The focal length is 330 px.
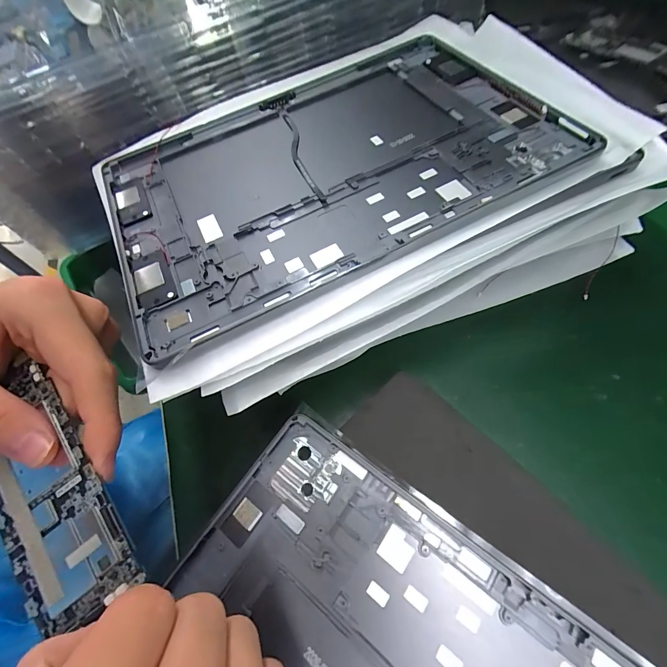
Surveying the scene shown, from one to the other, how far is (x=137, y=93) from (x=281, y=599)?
1.072 ft

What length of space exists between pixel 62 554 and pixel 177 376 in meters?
0.08

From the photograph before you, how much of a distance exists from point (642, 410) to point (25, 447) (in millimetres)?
317

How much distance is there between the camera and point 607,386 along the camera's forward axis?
20.0cm

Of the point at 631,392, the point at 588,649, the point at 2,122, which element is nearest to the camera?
the point at 588,649

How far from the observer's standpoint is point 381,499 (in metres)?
0.16

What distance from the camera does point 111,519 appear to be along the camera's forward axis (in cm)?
14.0

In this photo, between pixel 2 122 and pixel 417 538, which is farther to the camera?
pixel 2 122

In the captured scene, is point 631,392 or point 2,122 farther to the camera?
point 2,122

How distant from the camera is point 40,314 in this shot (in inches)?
5.73

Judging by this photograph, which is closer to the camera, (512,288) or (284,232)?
(284,232)

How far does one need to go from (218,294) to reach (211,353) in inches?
1.20

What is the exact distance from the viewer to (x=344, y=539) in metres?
0.16

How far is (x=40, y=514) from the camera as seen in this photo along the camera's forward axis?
5.56 inches

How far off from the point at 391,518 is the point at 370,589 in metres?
0.03

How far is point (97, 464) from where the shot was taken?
14.7 centimetres

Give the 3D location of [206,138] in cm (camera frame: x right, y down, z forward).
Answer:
(-8.8, -13.4, 22.7)

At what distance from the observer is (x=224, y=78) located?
245 millimetres

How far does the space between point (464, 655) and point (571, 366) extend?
16.4cm

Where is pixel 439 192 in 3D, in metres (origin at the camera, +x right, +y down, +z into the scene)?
(0.058, -0.077, 0.180)

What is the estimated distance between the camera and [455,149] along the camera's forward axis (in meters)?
0.19

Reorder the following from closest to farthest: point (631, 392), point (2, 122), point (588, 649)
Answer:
point (588, 649) → point (631, 392) → point (2, 122)

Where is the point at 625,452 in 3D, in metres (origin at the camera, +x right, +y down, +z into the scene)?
(0.163, 0.066, 0.183)
